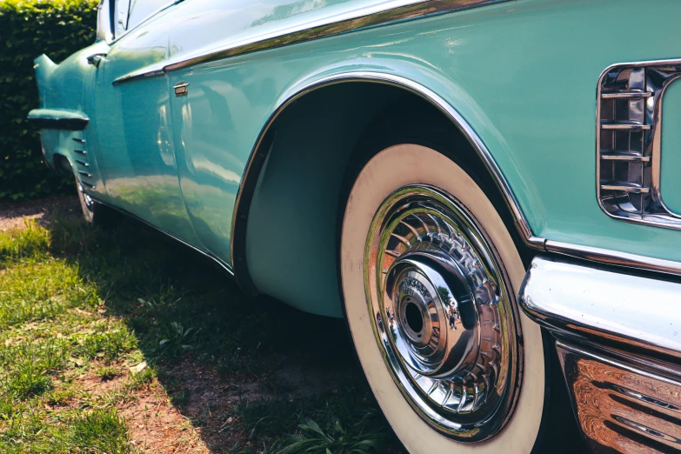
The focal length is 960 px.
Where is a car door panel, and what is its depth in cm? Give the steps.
Position in the image: (139, 133)
Edge pixels: (127, 34), (151, 223)
Size in pixels = √((151 − 127)² + (223 − 34)²) = 191 px
Real size ≈ 68.0 cm
Depth = focal length × real size / size in pixels = 960 × 68.0 / 191 = 341.8 cm
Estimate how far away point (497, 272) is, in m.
2.023
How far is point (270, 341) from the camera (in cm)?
322.7
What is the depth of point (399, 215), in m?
2.342
